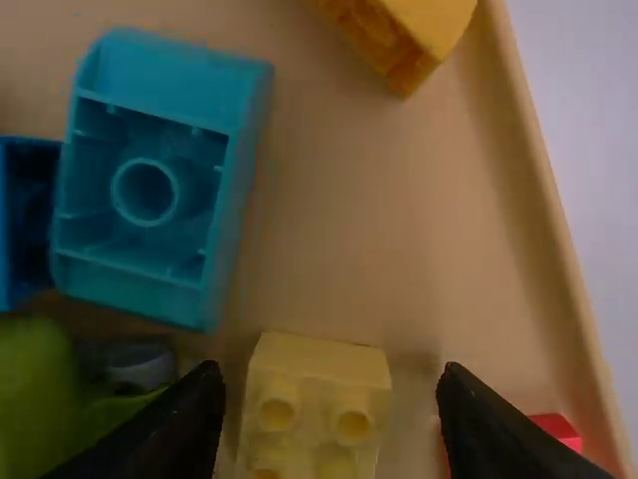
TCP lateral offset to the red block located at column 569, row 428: Right 62 mm
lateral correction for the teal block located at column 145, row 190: Left
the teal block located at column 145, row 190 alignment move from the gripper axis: Left 38 mm, up 48 mm
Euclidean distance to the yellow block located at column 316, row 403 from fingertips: 11 mm
